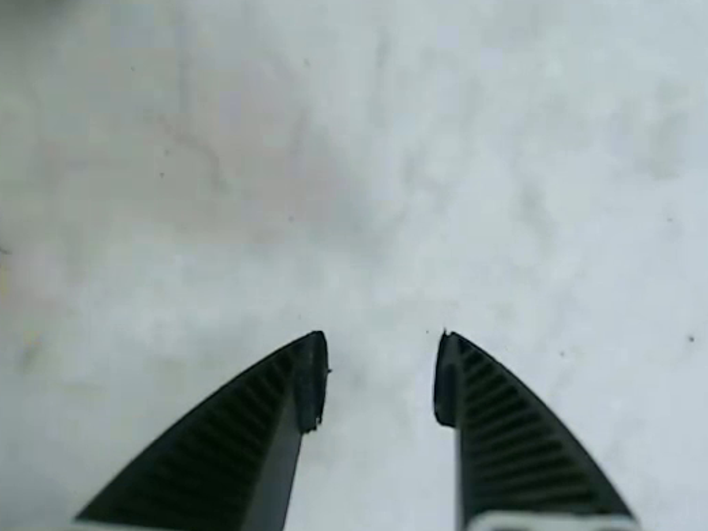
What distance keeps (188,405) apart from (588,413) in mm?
110

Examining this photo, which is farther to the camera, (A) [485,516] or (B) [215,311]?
(B) [215,311]

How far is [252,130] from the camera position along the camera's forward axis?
14.7 centimetres

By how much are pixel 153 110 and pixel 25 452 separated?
0.351 feet

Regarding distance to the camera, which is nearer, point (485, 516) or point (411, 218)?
point (485, 516)

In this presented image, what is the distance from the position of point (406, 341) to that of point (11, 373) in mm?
109

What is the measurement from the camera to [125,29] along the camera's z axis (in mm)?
141

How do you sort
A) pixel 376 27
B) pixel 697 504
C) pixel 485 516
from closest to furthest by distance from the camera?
pixel 485 516, pixel 376 27, pixel 697 504

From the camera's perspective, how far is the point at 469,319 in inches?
6.32

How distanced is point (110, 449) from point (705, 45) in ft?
0.607

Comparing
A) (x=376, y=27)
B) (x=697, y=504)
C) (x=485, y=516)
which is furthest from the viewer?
(x=697, y=504)

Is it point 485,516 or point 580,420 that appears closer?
point 485,516

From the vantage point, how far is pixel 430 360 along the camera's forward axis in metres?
0.164

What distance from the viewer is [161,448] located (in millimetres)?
98

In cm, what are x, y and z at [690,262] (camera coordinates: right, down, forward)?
(8.5, -0.1, 15.4)

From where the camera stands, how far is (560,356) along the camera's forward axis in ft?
0.535

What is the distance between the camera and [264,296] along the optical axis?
0.160m

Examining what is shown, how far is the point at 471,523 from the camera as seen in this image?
8.1 centimetres

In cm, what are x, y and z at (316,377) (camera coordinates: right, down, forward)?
(-0.8, 2.4, 12.8)

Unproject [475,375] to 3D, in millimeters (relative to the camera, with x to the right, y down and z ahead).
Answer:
(24, 21, 118)

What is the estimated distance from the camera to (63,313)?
164 mm

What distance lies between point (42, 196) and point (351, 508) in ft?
0.394

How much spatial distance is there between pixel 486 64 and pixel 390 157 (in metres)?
0.030
